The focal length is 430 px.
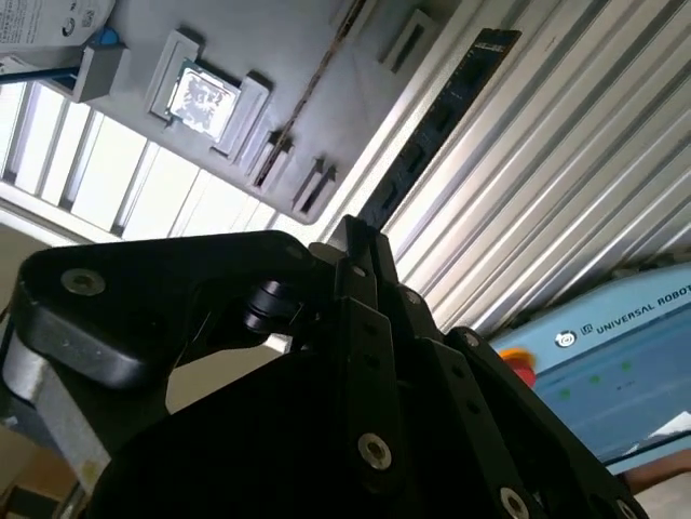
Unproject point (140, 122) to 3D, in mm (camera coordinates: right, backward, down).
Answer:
(-135, -282, -90)

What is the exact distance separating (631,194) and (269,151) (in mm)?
271

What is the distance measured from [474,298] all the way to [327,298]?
0.924 ft

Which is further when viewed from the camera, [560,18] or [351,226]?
[560,18]

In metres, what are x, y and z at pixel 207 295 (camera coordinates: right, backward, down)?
(-0.029, -0.089, 0.008)

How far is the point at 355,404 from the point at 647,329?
37.3cm

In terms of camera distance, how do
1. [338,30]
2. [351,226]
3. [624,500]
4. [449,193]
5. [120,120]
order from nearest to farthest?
1. [624,500]
2. [351,226]
3. [338,30]
4. [120,120]
5. [449,193]

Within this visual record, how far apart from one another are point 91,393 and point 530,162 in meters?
0.312

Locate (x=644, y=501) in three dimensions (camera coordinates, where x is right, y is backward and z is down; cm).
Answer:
(37.6, -53.2, 30.5)

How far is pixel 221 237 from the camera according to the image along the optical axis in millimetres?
101

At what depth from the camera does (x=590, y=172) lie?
1.025ft

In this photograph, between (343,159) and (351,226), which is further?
(343,159)

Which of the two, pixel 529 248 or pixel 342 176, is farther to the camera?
pixel 529 248

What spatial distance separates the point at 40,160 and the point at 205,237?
0.285 metres

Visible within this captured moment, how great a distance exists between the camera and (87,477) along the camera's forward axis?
6.2 cm

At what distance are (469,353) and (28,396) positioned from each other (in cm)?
9.2

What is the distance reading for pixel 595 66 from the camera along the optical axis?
277 millimetres

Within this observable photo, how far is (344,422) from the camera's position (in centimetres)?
6.4

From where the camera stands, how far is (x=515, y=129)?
0.972ft

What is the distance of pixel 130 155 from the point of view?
0.985 ft

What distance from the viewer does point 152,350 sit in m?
0.067

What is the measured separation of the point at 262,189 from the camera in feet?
0.932

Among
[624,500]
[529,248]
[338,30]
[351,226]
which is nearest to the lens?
[624,500]
